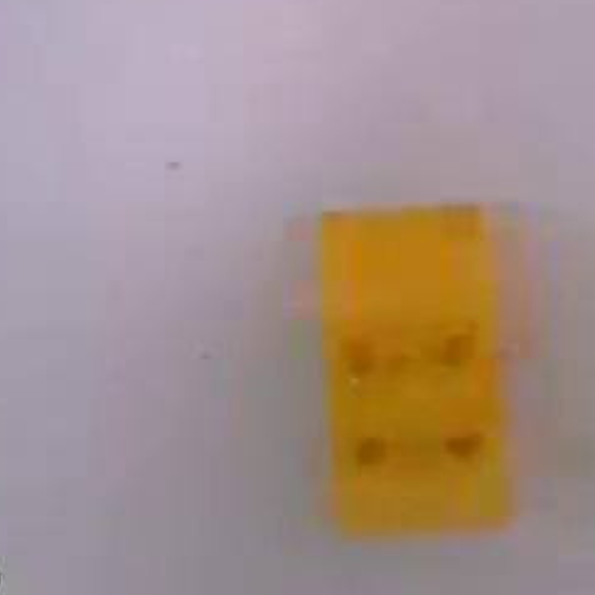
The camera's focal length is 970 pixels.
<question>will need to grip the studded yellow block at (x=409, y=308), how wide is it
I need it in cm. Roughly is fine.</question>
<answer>3 cm</answer>
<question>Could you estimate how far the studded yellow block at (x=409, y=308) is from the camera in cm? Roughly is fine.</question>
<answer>17 cm</answer>
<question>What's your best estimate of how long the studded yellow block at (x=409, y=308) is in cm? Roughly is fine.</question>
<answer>6 cm</answer>
